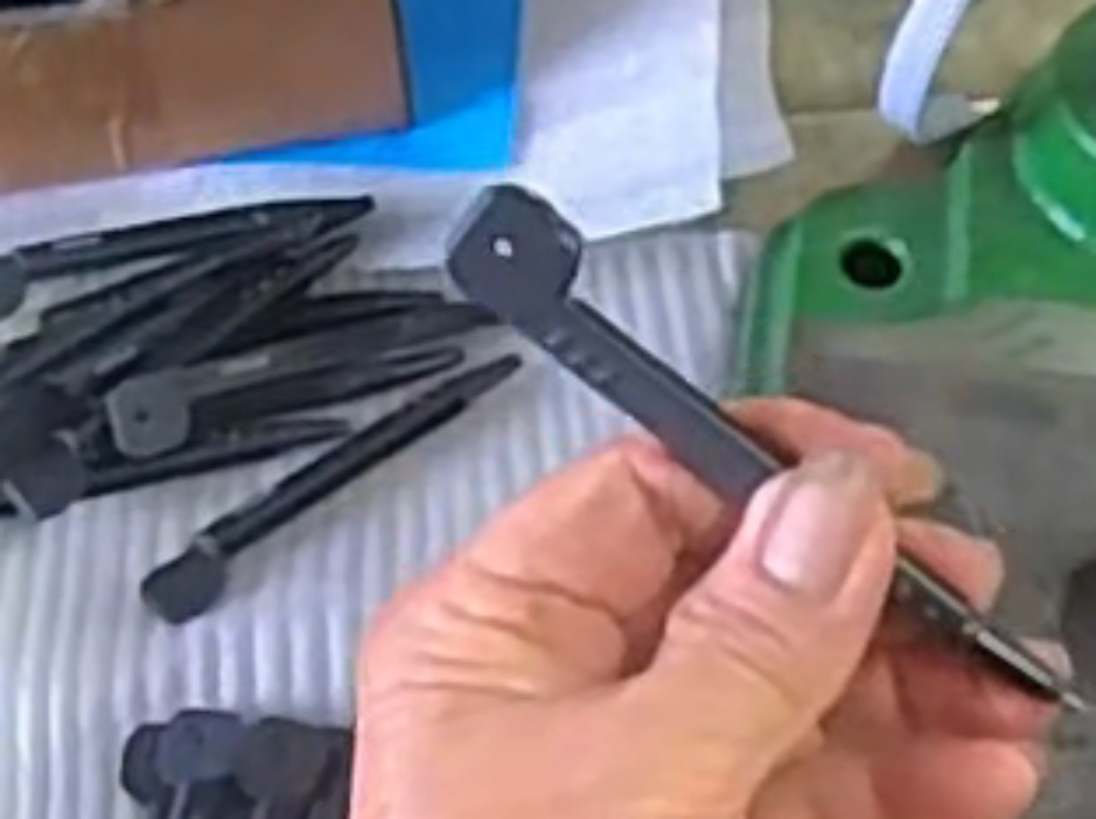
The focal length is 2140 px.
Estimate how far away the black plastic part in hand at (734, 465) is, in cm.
28.7
